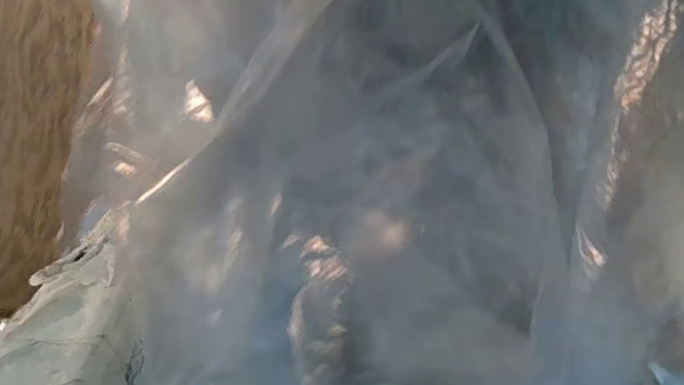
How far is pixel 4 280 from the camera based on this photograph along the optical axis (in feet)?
2.056

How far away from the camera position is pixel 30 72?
55.0 cm

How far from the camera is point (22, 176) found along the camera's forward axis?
0.584 meters

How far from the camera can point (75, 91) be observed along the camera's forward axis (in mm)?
533

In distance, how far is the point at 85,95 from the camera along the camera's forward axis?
51.2 cm

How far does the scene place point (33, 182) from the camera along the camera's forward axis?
0.581 m
